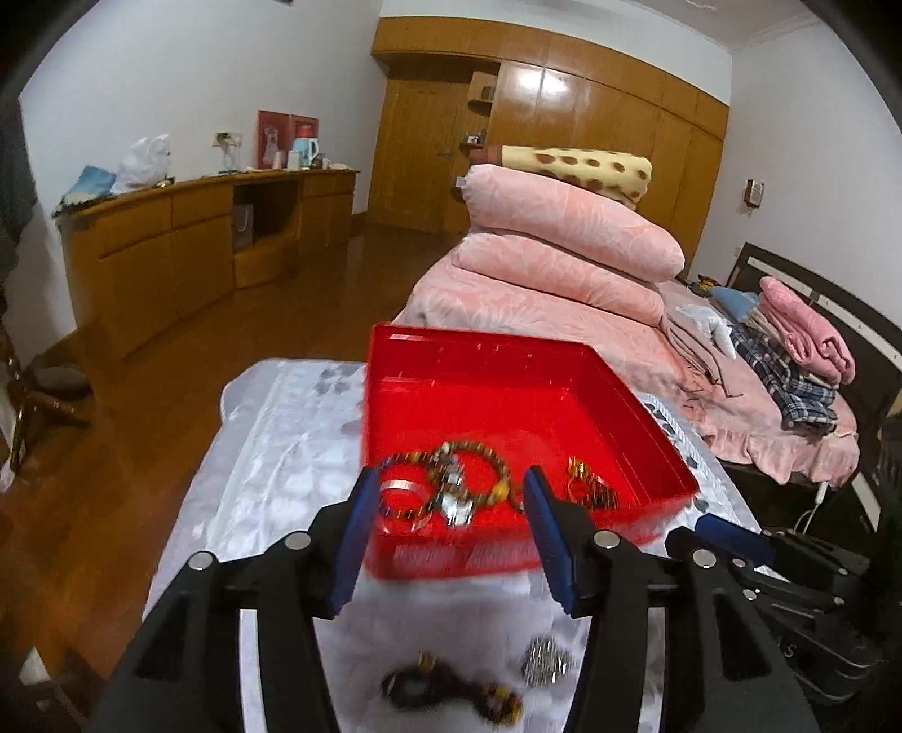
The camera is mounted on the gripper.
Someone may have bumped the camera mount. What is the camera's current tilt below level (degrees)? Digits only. 31
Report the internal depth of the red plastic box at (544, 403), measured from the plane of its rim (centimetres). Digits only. 6.4
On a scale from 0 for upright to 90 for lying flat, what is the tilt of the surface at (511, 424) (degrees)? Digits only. 89
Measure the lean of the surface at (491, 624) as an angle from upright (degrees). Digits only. 90
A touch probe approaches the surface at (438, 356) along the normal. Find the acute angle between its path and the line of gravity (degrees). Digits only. 87
